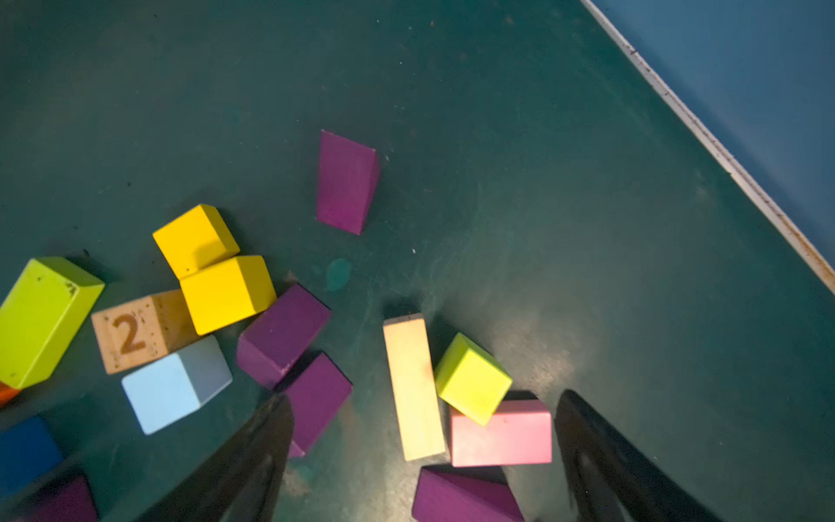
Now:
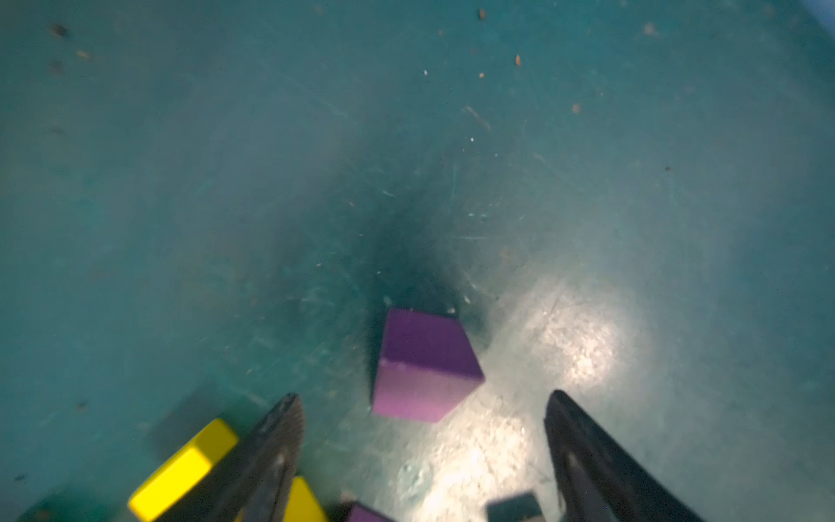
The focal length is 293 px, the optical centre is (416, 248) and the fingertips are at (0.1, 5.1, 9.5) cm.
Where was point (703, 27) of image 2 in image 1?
[539, 23]
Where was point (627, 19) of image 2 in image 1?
[496, 12]
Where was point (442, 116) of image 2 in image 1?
[385, 46]
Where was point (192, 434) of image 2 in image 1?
[199, 202]
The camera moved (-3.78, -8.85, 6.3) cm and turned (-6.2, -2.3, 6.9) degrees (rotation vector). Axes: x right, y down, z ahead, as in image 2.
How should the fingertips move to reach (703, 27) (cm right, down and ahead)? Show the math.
Same point in image 1: (539, 23)
Lens distortion: small
With the camera's turn undone = (539, 23) rotated by (6.2, 2.3, -6.9) degrees = (533, -53)
Disparity in x = 533 − 703 = -170 px
Pixels from centre = 533 − 416 = 117 px
Depth = (focal length × move right − pixels from centre × move ahead) / disparity = (293 × (-3.78) − 117 × 6.3) / (-170) = (-1107.54 − 737.1) / (-170) = -1844.64 / (-170) = 10.9 cm
Right of the camera ≈ 10.7 cm
Down from the camera ≈ -7.7 cm
Offset = (right, down, depth) − fingertips = (10.7, -7.7, 10.9) − (0.1, 5.1, 9.5) = (10.6, -12.8, 1.4) cm
Between the fingers? no
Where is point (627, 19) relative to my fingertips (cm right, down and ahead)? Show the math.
Same point in image 1: (496, 12)
Lens distortion: small
With the camera's turn undone = (496, 12) rotated by (6.2, 2.3, -6.9) degrees = (483, -59)
Disparity in x = 483 − 627 = -144 px
Pixels from centre = 483 − 416 = 67 px
Depth = (focal length × move right − pixels from centre × move ahead) / disparity = (293 × (-3.78) − 67 × 6.3) / (-144) = (-1107.54 − 422.1) / (-144) = -1529.64 / (-144) = 10.6 cm
Right of the camera ≈ 7.6 cm
Down from the camera ≈ -7.7 cm
Offset = (right, down, depth) − fingertips = (7.6, -7.7, 10.6) − (0.1, 5.1, 9.5) = (7.5, -12.8, 1.1) cm
Between the fingers? no
